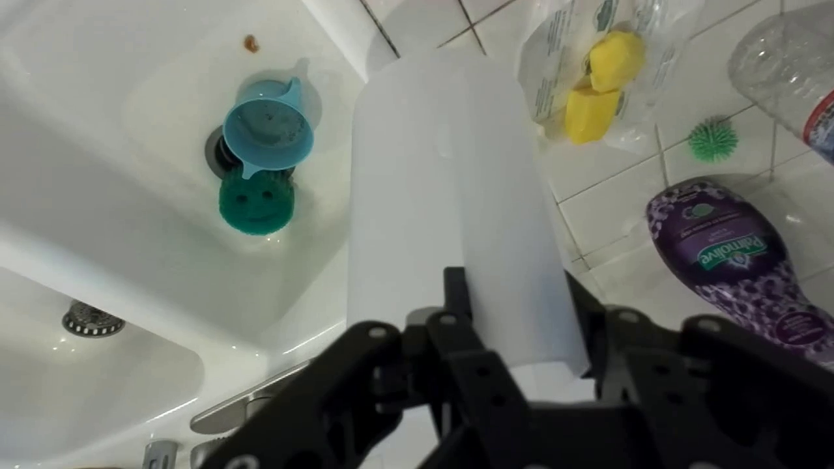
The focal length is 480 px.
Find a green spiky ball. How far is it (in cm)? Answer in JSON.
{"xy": [713, 137], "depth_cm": 45.1}
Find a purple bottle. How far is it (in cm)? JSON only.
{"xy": [719, 245], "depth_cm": 46.5}
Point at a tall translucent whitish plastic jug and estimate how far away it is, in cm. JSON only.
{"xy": [783, 56], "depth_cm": 37.9}
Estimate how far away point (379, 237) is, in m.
0.177
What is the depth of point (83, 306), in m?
0.791
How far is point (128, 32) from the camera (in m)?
0.496
